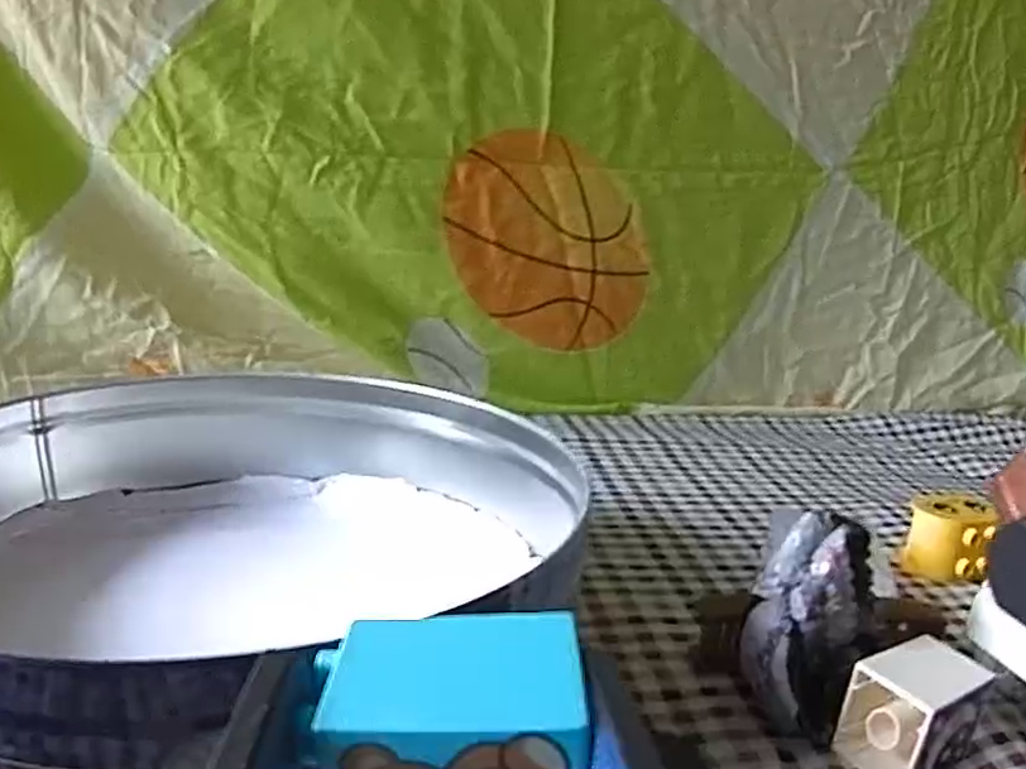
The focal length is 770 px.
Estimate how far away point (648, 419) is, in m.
0.582
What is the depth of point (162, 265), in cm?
51.2
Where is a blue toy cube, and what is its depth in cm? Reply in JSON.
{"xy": [454, 726], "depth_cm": 9.9}
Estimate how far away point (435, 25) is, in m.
0.459
